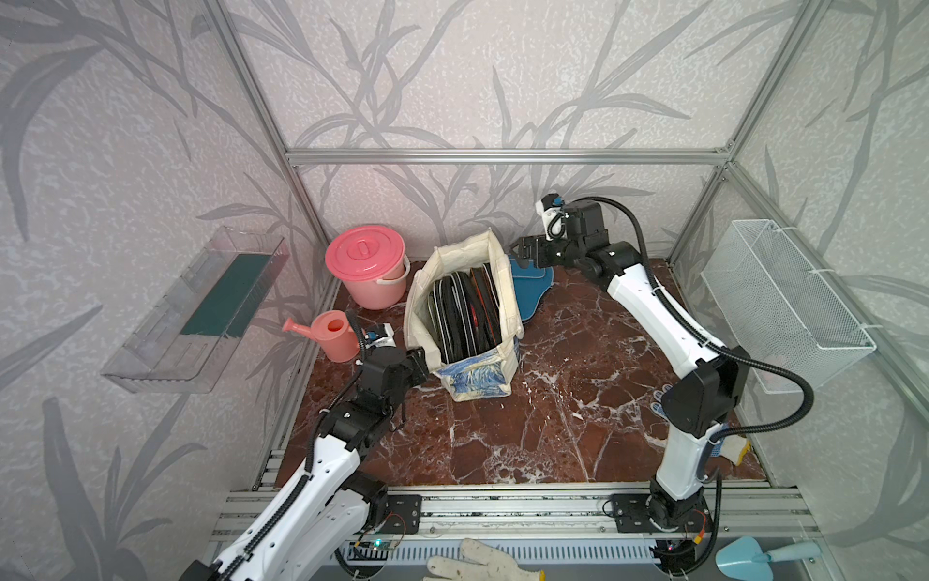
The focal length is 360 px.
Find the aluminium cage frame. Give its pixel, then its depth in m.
(328, 268), 0.964 m
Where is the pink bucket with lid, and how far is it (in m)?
(372, 263), 0.974 m
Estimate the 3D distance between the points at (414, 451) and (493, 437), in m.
0.188
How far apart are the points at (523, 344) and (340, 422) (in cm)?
57.7
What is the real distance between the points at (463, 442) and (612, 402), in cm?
39.2
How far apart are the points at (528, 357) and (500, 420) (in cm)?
19.6
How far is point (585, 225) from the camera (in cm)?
61.8
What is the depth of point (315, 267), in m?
1.145
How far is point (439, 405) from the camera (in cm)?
90.7
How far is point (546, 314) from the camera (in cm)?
108.7
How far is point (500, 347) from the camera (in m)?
0.732
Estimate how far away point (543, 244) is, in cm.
72.5
